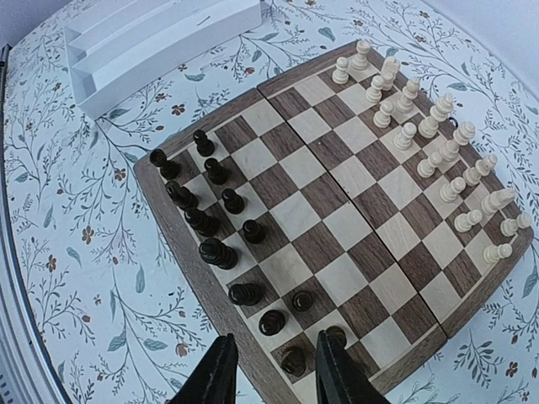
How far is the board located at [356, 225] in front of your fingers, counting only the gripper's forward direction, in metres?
0.12 m in the pointing direction.
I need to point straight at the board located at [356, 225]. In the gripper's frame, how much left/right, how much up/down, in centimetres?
It's 7 cm right and 2 cm down.
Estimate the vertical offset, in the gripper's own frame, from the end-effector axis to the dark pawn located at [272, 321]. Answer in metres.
It's 0.07 m down in the gripper's frame.
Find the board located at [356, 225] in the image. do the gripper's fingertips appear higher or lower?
The gripper's fingertips are lower in the image.
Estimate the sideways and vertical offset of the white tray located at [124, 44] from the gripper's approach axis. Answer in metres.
Go 0.21 m left and 0.15 m up.
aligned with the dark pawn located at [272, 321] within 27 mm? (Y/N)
N
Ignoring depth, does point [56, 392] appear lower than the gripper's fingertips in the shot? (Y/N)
Y.
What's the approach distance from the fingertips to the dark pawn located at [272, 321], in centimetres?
Something like 7 cm.
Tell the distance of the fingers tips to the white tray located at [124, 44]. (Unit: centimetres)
Something like 43 cm.
